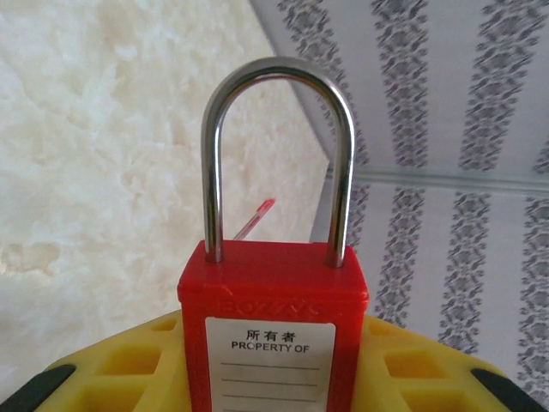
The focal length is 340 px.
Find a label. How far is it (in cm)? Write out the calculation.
Pixel: (269, 366)
Edges: (209, 364), (330, 364)
Apparent span = 330 - 209 = 121 px
True span ≈ 2.7 cm
Distance = focal length * true span / apparent span = 340 * 2.7 / 121 = 7.6 cm
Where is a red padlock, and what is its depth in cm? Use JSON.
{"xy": [273, 311], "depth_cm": 7.0}
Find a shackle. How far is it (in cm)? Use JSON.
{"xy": [260, 70], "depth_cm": 6.9}
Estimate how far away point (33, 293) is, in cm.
27.2
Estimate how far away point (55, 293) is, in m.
0.288
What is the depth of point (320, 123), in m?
0.747
